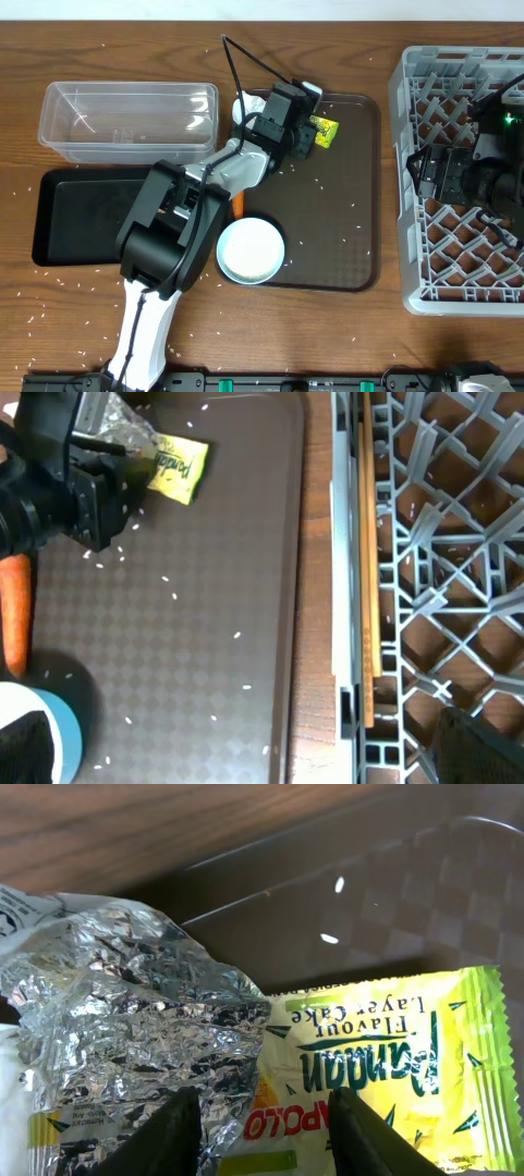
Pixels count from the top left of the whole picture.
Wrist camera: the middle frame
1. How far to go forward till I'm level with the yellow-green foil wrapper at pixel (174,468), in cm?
33.9
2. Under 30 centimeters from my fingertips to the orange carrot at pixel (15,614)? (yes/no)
No
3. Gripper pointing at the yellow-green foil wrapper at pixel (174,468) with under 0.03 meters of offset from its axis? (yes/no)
No
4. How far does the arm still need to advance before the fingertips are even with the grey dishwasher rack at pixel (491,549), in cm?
23.3
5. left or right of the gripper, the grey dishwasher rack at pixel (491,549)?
right
